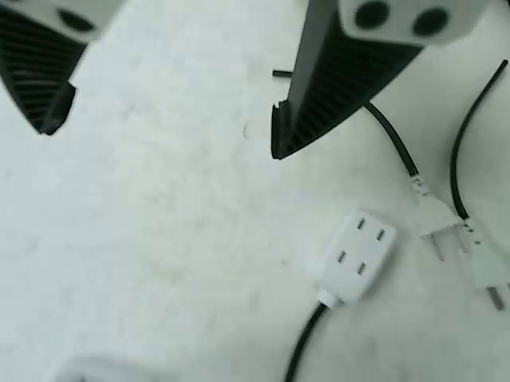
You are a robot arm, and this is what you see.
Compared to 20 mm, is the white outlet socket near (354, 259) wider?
Yes
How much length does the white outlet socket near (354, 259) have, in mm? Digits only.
62
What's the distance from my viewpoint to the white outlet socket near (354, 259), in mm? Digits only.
219
